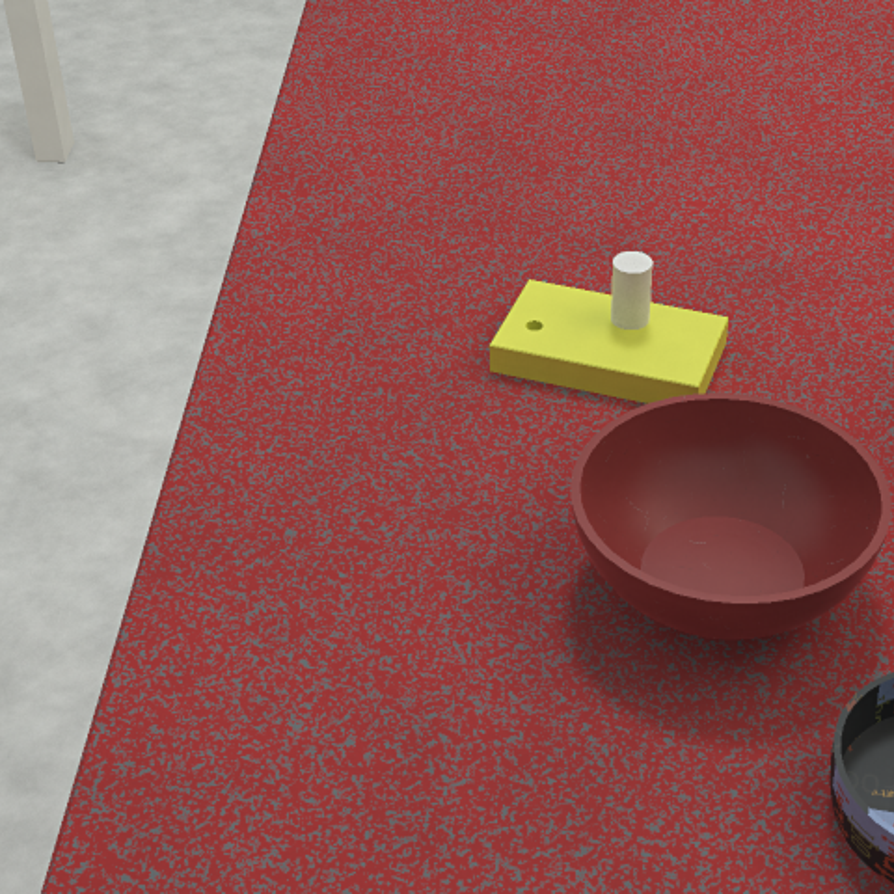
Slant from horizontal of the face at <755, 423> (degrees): 76
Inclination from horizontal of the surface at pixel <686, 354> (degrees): 0
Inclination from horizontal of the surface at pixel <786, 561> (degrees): 1
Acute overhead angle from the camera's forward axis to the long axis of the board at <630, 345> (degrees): 68
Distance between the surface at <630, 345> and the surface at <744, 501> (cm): 8.9
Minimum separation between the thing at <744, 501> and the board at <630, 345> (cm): 4.2
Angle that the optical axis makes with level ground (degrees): 39
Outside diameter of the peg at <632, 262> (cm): 1.5
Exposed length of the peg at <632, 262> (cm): 2.5
